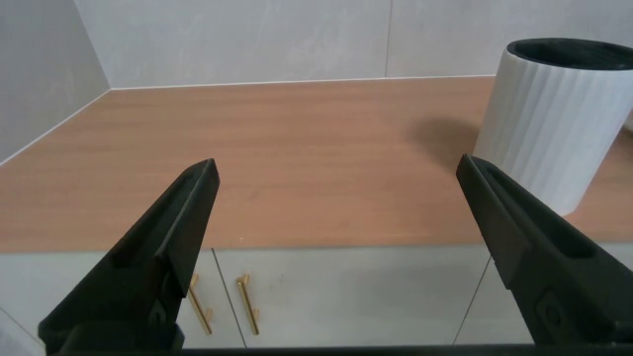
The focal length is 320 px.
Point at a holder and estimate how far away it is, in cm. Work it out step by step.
Location: (552, 118)
Opposite edges: (497, 76), (612, 140)
Size in the image = sqrt((612 - 497)**2 + (140 - 76)**2) = 132 px
Real size ~ 14.5 cm
Depth = focal length * real size / size in the image = 320 * 14.5 / 132 = 35.2 cm
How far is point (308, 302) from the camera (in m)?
0.504
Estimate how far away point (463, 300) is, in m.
0.516
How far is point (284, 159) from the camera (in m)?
0.560
